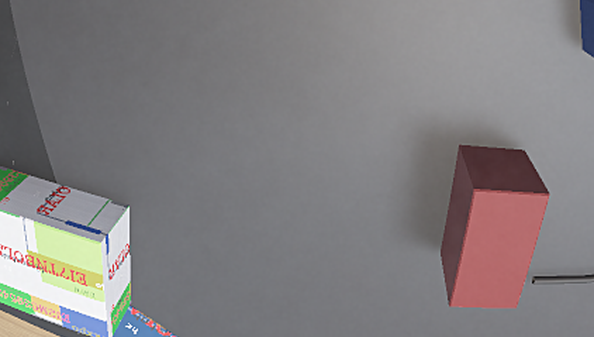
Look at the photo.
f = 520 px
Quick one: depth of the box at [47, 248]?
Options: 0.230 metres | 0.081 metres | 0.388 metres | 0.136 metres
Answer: 0.230 metres
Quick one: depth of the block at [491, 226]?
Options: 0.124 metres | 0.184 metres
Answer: 0.184 metres
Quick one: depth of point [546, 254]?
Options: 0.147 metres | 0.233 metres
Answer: 0.233 metres
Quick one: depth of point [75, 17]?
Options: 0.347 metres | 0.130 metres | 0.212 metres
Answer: 0.212 metres
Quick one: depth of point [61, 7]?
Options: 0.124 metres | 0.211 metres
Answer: 0.211 metres
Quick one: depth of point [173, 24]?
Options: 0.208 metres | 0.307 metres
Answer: 0.208 metres
